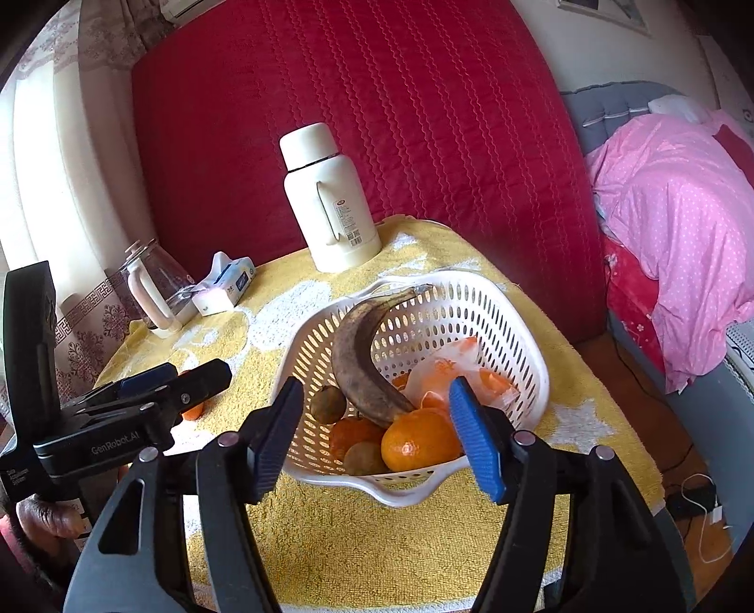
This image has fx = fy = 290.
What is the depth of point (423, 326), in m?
0.251
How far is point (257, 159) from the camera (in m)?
0.882
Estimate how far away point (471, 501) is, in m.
0.145
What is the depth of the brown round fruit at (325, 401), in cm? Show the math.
Physical size ~ 2.5 cm
Edges: (317, 391), (338, 419)
Size in the image = sqrt((338 - 317)**2 + (419 - 391)**2) = 35 px
Distance from the camera = focal length * physical size / size in the image = 290 * 2.5 / 35 = 20.7 cm
